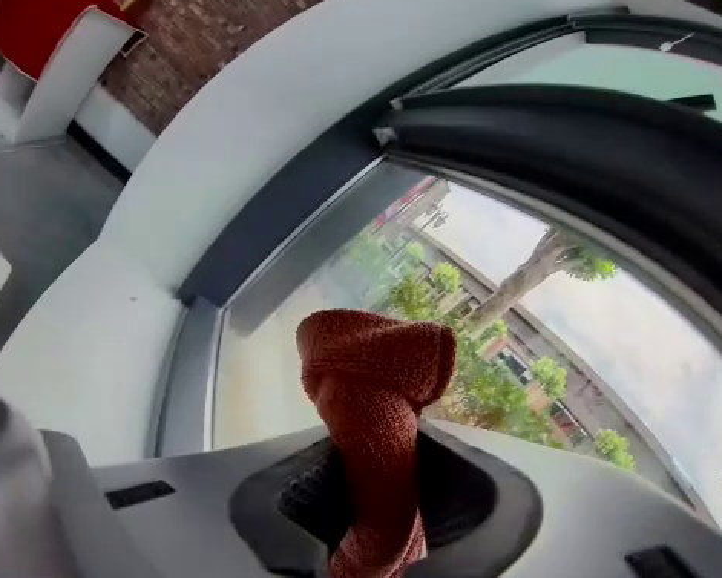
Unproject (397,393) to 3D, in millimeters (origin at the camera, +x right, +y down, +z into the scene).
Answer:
(13, 39, 81)

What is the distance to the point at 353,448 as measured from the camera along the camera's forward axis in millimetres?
73

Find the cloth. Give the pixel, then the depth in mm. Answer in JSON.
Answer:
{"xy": [368, 407], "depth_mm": 78}

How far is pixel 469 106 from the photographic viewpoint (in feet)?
0.811

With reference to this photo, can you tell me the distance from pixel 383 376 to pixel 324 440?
0.112 ft

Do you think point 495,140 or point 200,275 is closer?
point 495,140

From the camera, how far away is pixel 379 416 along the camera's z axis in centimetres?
7.6

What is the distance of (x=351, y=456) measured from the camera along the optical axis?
0.238ft

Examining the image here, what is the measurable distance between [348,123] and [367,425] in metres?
0.558

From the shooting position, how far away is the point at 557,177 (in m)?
0.156

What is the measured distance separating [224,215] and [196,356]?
12.22 inches

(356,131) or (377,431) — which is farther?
(356,131)

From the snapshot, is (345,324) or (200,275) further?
(200,275)

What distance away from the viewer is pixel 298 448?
0.234 feet

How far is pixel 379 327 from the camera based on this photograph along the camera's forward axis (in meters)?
0.097

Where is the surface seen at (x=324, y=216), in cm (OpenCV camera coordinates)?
(-8.8, -16.9, 53.9)

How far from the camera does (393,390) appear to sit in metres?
0.081

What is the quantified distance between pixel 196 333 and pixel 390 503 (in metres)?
0.540
